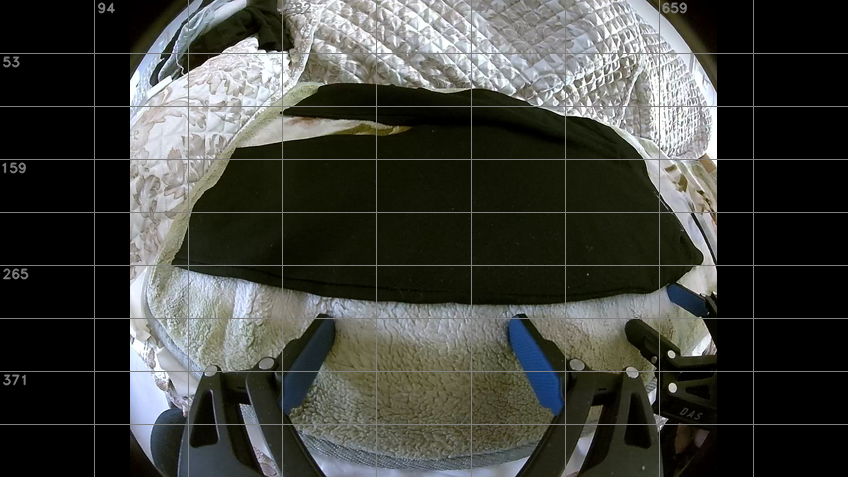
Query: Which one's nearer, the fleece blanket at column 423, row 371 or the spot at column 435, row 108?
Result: the fleece blanket at column 423, row 371
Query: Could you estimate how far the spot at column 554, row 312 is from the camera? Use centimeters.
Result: approx. 10.7 centimetres
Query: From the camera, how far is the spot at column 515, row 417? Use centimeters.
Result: approx. 7.7 centimetres
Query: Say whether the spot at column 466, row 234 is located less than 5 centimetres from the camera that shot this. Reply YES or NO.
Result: NO
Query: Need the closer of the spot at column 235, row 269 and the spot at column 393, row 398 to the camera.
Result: the spot at column 393, row 398
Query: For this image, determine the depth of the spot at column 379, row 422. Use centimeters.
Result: approx. 7.6 centimetres
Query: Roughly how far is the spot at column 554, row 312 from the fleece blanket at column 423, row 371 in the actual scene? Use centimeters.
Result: approx. 7.8 centimetres
